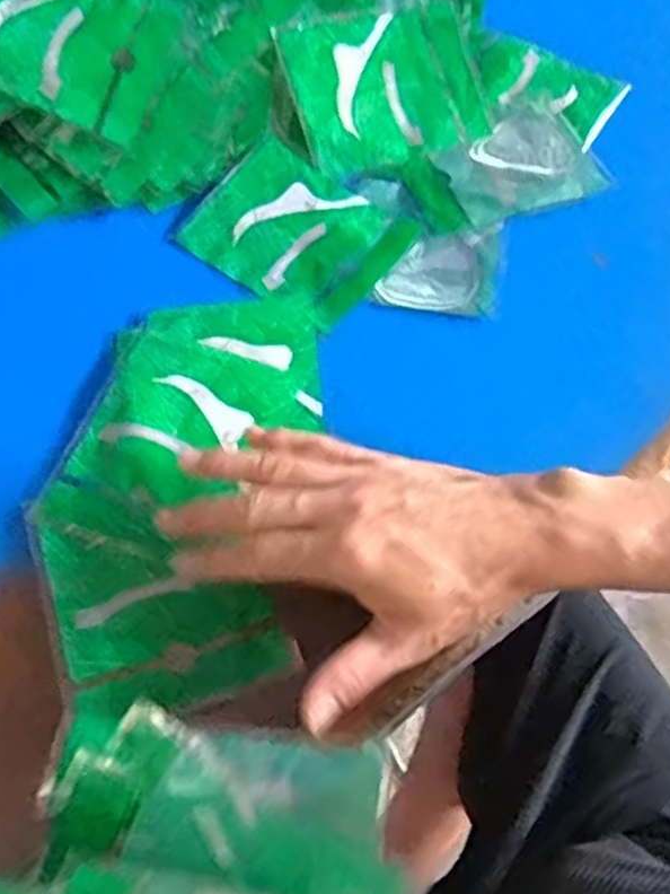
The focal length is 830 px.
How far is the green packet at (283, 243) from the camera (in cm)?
53.5
